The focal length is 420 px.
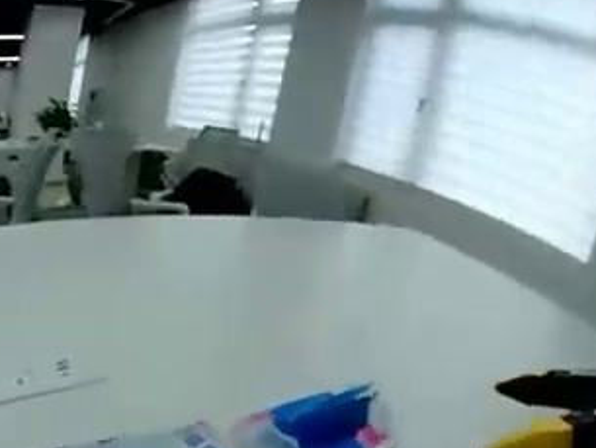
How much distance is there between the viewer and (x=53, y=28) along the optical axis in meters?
4.451

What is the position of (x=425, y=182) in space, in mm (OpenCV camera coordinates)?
(809, -295, 2592)

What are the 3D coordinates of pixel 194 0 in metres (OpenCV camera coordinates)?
(-1.152, -2.850, 4.500)

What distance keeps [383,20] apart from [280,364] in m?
3.001

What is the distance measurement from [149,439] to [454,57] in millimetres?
2758

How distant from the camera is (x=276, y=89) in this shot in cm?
360.7

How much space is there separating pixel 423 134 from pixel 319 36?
4.385ft

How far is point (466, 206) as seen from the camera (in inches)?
93.26

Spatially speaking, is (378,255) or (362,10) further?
(362,10)

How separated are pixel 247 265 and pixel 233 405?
1.374 ft

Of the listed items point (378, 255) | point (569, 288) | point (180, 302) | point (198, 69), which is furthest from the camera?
point (198, 69)

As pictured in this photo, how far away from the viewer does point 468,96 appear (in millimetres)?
2375

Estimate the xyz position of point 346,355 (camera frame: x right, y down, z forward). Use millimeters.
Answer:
(65, 169, 521)

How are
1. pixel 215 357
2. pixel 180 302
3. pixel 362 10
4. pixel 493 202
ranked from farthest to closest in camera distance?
pixel 362 10 → pixel 493 202 → pixel 180 302 → pixel 215 357

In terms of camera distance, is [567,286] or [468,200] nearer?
[567,286]

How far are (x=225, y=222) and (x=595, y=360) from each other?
984 millimetres

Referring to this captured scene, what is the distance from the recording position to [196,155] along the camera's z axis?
2823mm

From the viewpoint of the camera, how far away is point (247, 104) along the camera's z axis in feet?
12.705

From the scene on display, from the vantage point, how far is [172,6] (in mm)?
4838

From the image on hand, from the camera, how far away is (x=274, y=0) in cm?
363.9

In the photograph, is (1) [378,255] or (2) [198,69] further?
(2) [198,69]

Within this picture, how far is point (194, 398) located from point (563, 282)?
7.062ft

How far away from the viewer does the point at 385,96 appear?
2.826 meters
